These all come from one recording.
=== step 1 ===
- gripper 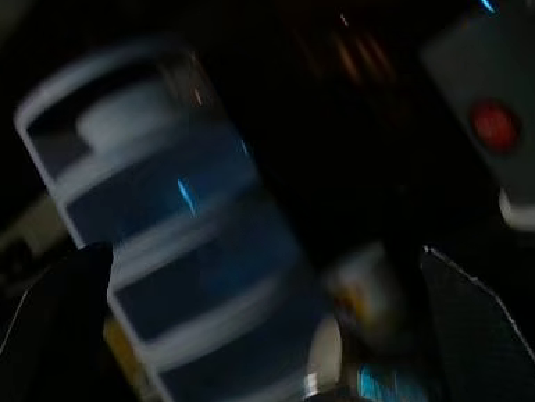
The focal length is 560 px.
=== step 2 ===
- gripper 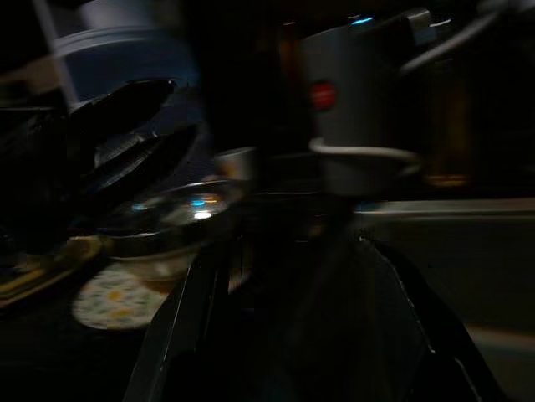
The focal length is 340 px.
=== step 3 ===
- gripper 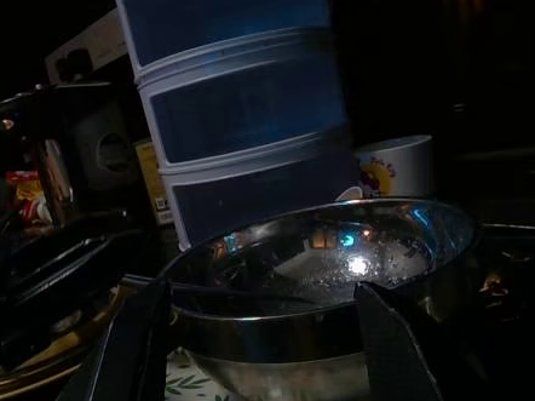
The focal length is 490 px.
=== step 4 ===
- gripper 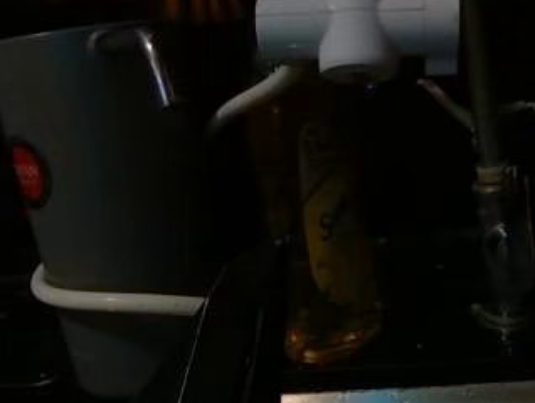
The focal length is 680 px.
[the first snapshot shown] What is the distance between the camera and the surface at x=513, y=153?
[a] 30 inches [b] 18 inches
[b] 18 inches
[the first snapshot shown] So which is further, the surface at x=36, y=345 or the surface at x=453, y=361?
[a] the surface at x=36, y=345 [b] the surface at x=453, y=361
[b] the surface at x=453, y=361
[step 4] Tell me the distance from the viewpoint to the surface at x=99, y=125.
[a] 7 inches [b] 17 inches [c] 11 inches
[b] 17 inches
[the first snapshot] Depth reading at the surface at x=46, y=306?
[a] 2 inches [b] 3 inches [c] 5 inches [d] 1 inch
[b] 3 inches
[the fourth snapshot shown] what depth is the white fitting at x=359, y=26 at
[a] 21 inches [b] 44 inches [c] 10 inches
[c] 10 inches
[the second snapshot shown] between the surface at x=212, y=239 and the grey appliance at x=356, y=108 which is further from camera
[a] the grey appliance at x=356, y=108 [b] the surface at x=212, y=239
[a] the grey appliance at x=356, y=108
